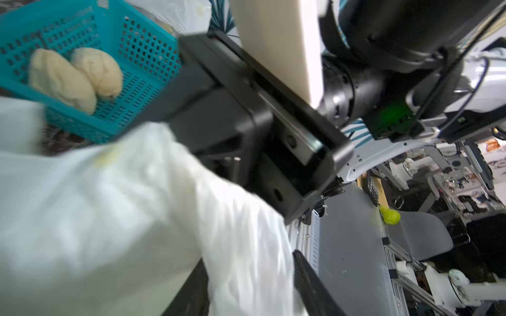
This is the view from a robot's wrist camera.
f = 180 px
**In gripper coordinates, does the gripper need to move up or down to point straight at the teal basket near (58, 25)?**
up

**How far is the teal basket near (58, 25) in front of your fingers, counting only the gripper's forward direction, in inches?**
10.1 in

